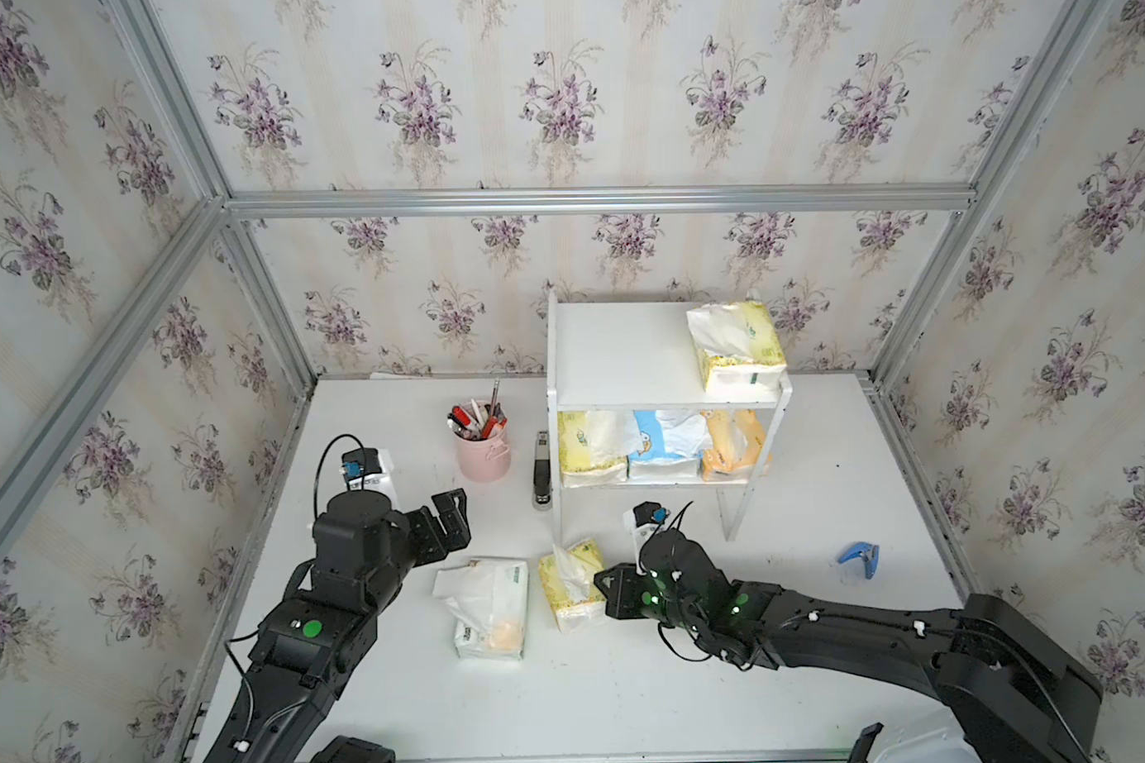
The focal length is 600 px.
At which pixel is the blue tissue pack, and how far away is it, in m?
(654, 460), 0.835 m
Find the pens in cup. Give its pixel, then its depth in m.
(474, 422), 1.023 m
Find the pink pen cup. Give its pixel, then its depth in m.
(482, 460), 1.009 m
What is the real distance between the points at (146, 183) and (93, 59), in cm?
14.3
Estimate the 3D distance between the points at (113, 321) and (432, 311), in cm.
51.4
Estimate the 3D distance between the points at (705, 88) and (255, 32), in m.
0.615
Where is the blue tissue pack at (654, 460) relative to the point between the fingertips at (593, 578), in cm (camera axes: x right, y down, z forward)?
8.3, -16.5, -1.2
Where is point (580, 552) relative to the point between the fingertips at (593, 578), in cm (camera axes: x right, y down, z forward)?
-1.8, -2.9, 3.7
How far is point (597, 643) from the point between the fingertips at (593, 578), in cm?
10.7
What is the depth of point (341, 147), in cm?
91.5
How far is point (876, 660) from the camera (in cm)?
50.9
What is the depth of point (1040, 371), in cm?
87.7
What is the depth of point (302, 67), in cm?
83.0
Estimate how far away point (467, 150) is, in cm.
92.3
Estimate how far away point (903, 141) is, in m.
0.924
